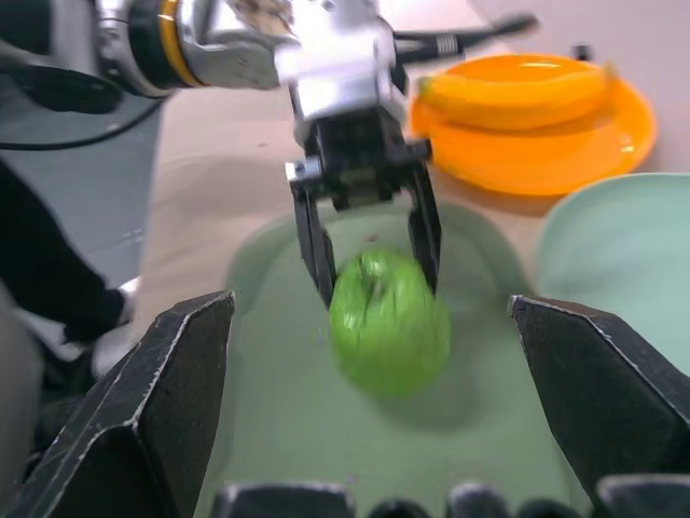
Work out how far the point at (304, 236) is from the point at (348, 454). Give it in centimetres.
11.6cm
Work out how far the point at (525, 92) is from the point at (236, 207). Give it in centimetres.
26.0cm
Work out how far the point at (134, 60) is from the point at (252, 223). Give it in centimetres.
13.5cm
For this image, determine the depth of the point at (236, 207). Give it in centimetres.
35.1cm
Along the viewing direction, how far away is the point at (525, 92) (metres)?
0.355m
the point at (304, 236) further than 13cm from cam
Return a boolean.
True
